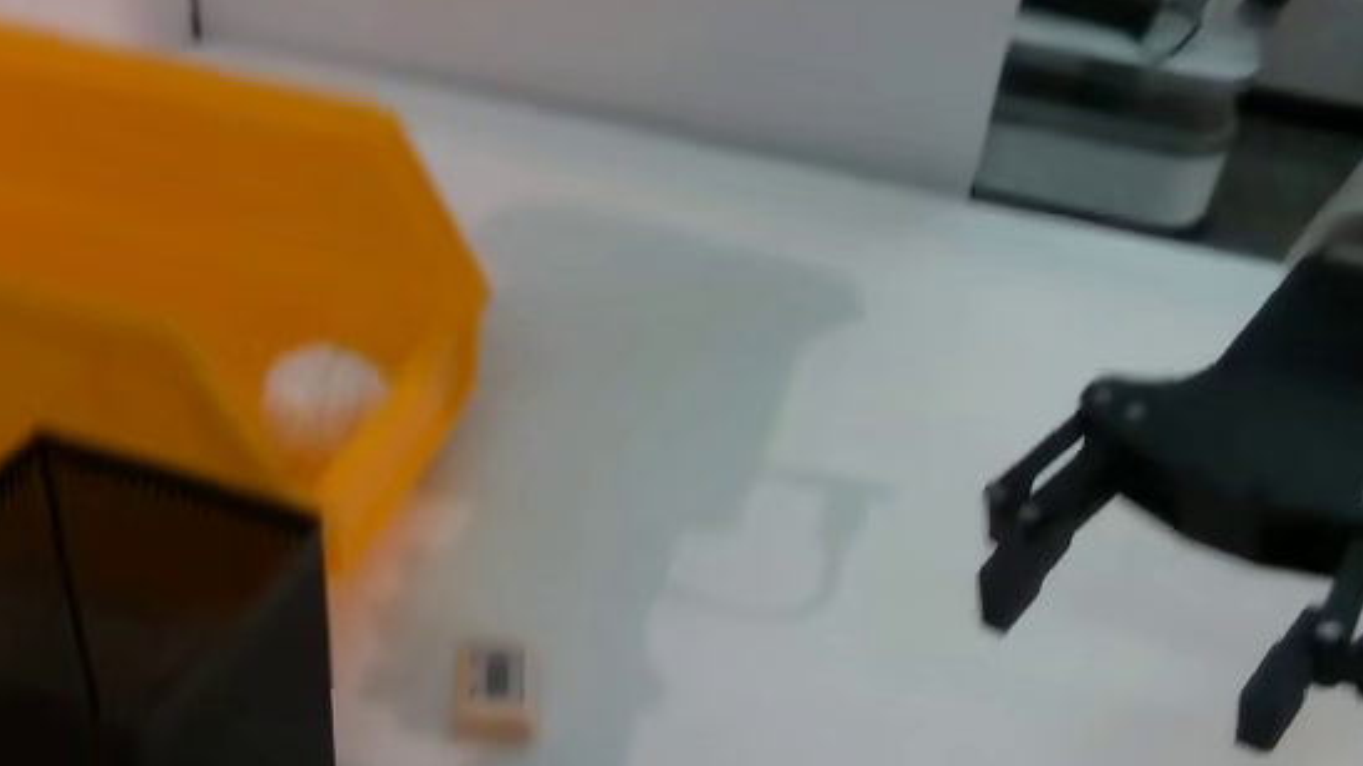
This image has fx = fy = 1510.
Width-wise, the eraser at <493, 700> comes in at 2.2 centimetres.
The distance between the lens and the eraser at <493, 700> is 43.1 centimetres.
